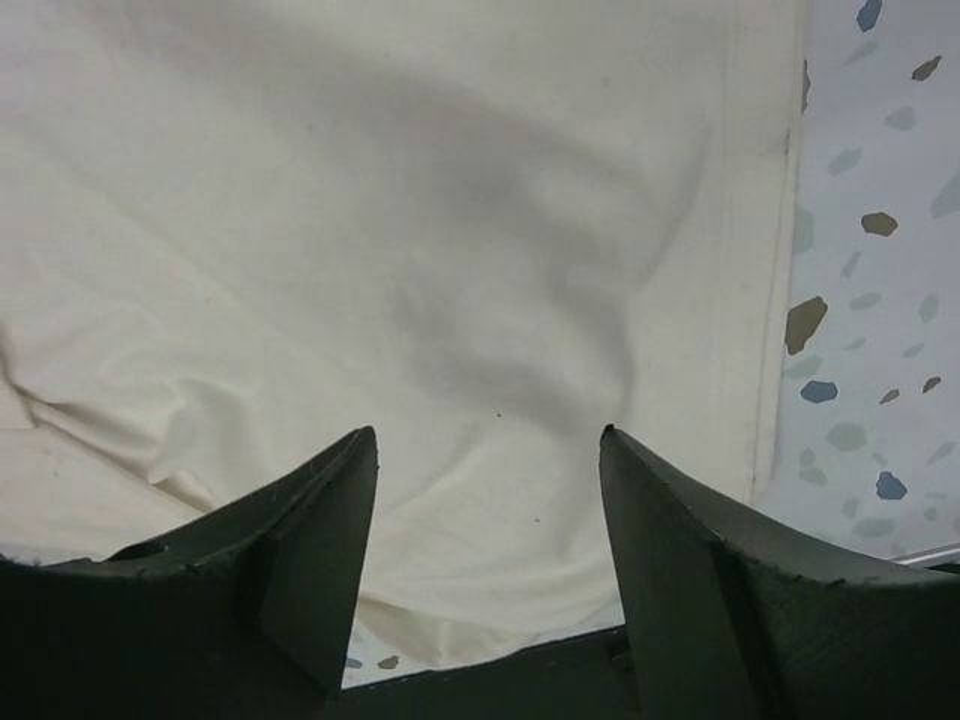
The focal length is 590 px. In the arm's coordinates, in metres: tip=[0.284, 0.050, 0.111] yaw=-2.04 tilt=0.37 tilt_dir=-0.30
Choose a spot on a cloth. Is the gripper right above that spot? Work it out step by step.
Cloth: at (485, 231)
Where the gripper would land: (505, 290)
Offset right in the image: about -0.008 m
Offset up in the image: about 0.025 m
Image right, in the arm's axes = (cos(yaw), sin(yaw)) = (cos(-2.04), sin(-2.04)) = (-0.452, -0.892)
Image up, in the arm's axes = (-sin(yaw), cos(yaw)) = (0.892, -0.452)
Move = offset right * image right + offset up * image up = -0.008 * (-0.452, -0.892) + 0.025 * (0.892, -0.452) = (0.026, -0.004) m
New position = tip + move = (0.284, 0.050) + (0.026, -0.004) = (0.310, 0.046) m
Distance to move = sqrt(0.026^2 + (-0.004)^2) = 0.026 m
Lined up (within 0.02 m)? 0.026 >= 0.02, so no
